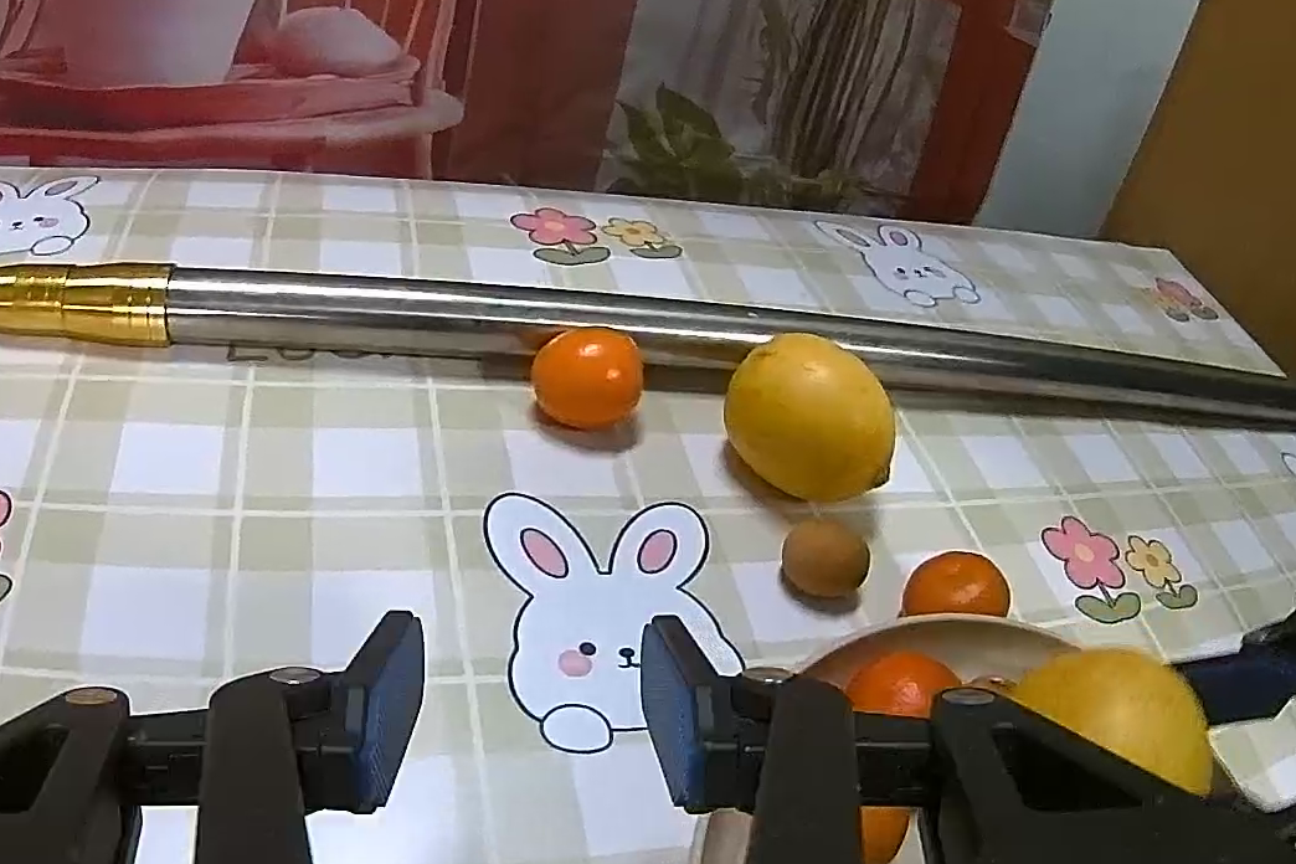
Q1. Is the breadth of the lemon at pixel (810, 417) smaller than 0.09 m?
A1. Yes.

